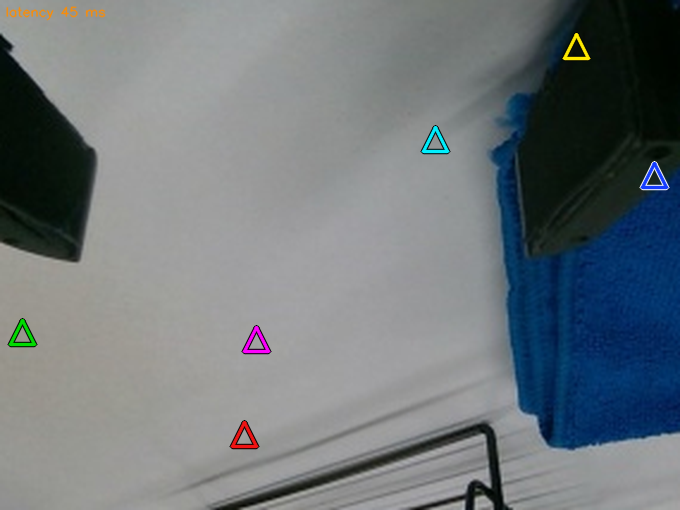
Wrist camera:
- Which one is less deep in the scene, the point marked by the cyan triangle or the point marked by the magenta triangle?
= point marked by the cyan triangle
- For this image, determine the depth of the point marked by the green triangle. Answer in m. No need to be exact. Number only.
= 0.24
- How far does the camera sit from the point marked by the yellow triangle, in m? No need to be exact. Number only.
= 0.07
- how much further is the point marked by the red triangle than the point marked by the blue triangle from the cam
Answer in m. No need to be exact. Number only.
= 0.20
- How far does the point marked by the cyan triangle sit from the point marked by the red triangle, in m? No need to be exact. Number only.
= 0.19
